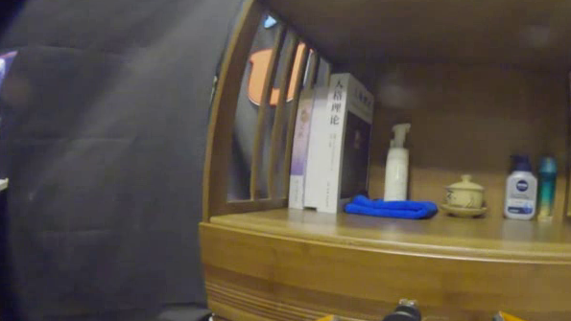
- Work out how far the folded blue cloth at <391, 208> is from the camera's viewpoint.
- 0.467 m
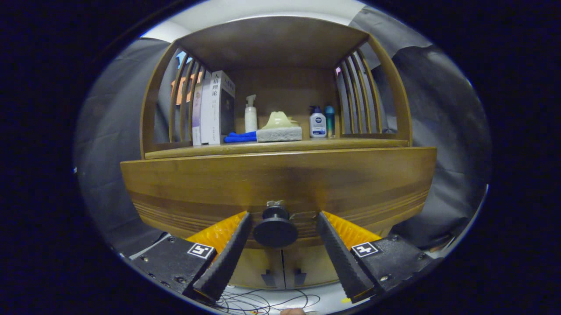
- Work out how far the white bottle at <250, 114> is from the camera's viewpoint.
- 0.467 m
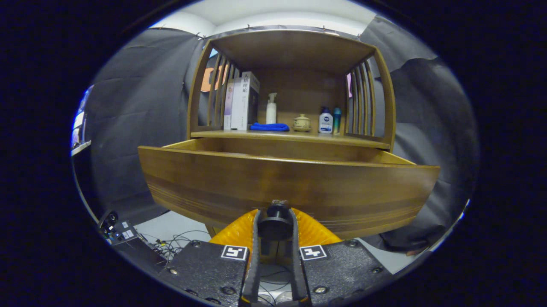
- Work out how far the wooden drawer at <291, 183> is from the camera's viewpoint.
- 0.133 m
